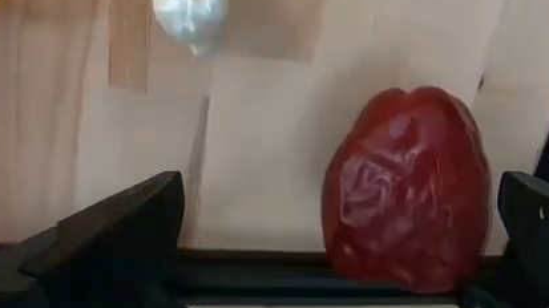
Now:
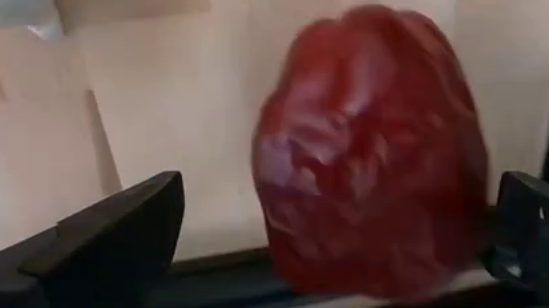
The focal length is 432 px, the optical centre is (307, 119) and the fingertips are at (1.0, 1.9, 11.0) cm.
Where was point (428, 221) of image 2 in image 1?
[455, 236]
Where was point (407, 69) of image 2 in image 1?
[454, 134]
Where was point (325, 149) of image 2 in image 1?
[393, 175]
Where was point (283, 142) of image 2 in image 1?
[362, 165]
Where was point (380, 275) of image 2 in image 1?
[413, 270]
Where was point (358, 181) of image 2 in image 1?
[412, 200]
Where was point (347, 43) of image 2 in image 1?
[417, 108]
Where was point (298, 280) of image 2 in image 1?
[349, 265]
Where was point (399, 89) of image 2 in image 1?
[449, 145]
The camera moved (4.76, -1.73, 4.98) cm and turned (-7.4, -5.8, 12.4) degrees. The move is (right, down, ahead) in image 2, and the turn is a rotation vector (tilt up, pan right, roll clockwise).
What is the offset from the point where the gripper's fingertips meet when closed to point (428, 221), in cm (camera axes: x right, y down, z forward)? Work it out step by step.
Same point in image 1: (455, 236)
Lens distortion: small
Corrected for the turn = (455, 236) rotated by (7.4, 5.8, -12.4) degrees = (518, 142)
Shift in x = 518 − 428 = 90 px
Pixels from centre = 518 − 307 = 211 px
Depth = (focal length × move right − pixels from centre × move ahead) ÷ shift = (432 × 4.76 − 211 × 4.98) ÷ 90 = (2056.32 − 1050.78) ÷ 90 = 1005.54 ÷ 90 = 11.2 cm
Right of the camera = (x − centre x) × depth ÷ focal length = (428 − 307) × 11.2 ÷ 432 = 3.1 cm
Down from the camera = (y − centre y) × depth ÷ focal length = (221 − 119) × 11.2 ÷ 432 = 2.6 cm
Offset = (right, down, depth) − fingertips = (3.1, 2.6, 11.2) − (1.0, 1.9, 11.0) = (2.1, 0.7, 0.2) cm
If I closed now, would that point be between the fingertips? maybe
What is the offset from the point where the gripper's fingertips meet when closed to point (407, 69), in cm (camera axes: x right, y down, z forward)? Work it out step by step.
Same point in image 1: (454, 134)
Lens distortion: small
Corrected for the turn = (454, 134) rotated by (7.4, 5.8, -12.4) degrees = (500, 39)
Shift in x = 500 − 407 = 93 px
Pixels from centre = 500 − 307 = 193 px
Depth = (focal length × move right − pixels from centre × move ahead) ÷ shift = (432 × 4.76 − 193 × 4.98) ÷ 93 = (2056.32 − 961.14) ÷ 93 = 1095.18 ÷ 93 = 11.8 cm
Right of the camera = (x − centre x) × depth ÷ focal length = (407 − 307) × 11.8 ÷ 432 = 2.7 cm
Down from the camera = (y − centre y) × depth ÷ focal length = (69 − 119) × 11.8 ÷ 432 = -1.4 cm
Offset = (right, down, depth) − fingertips = (2.7, -1.4, 11.8) − (1.0, 1.9, 11.0) = (1.7, -3.3, 0.8) cm
If I closed now, would that point be between the fingertips? no
